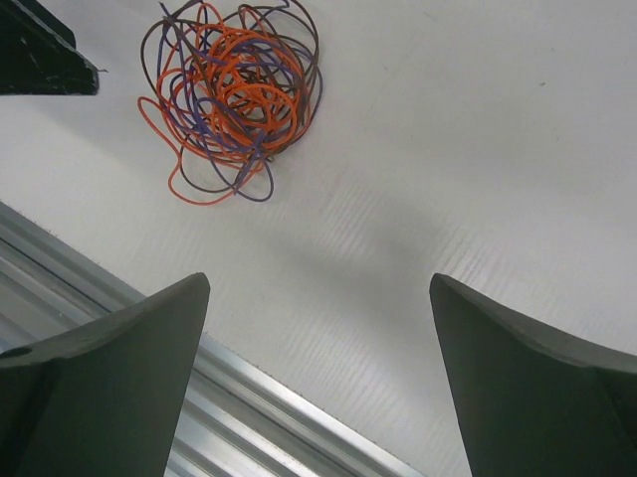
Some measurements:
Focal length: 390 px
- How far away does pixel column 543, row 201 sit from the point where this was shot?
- 24.6 centimeters
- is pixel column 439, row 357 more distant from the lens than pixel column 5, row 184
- No
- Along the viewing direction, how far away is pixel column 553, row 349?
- 8.0 centimeters
